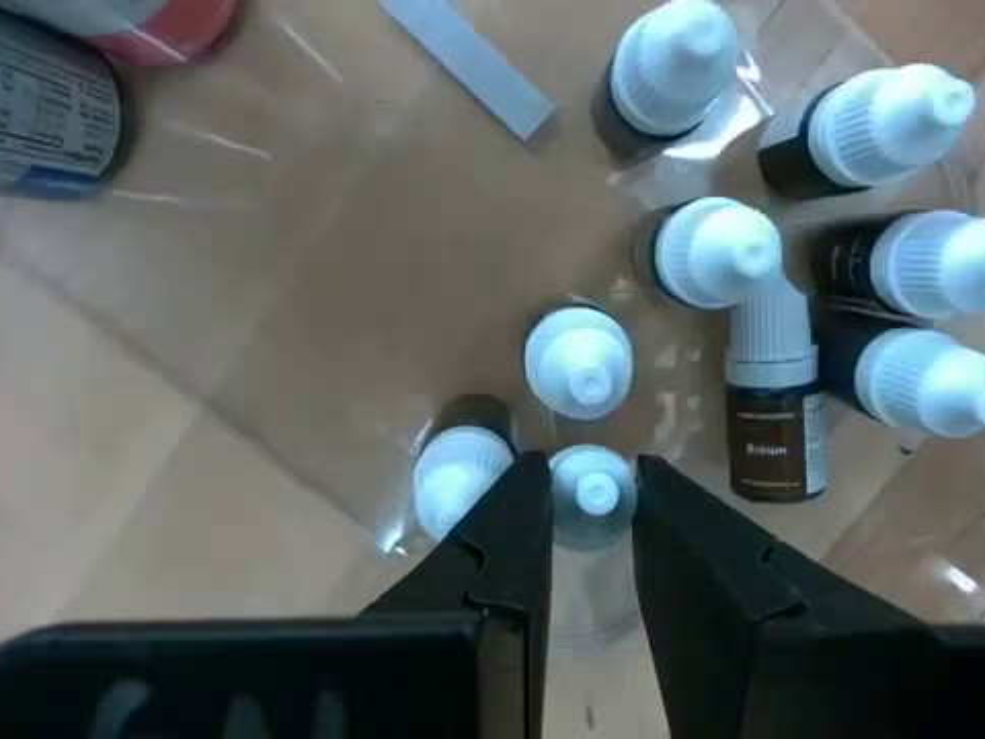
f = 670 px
<question>Which direction word would guide someone correctly about where the white dropper cap at x=719, y=239 is relative to the small white-capped bottle at x=879, y=126, right or left?
a: right
b: left</question>
<answer>b</answer>
<question>In pixel coordinates with the origin at the top-left and y increasing downward, which has the smaller y value: the white dropper cap at x=719, y=239 or the small white-capped bottle at x=879, y=126?
a: the white dropper cap
b: the small white-capped bottle</question>
<answer>b</answer>
<question>If the small white-capped bottle at x=879, y=126 slides right in the image, does the sideways gap between it and the white dropper cap at x=719, y=239 get smaller?
a: no
b: yes</question>
<answer>a</answer>
<question>If you crop this photo a little at a time from the bottom edge, which of the small white-capped bottle at x=879, y=126 or the white dropper cap at x=719, y=239 gets cut off first?
a: the small white-capped bottle
b: the white dropper cap</question>
<answer>b</answer>
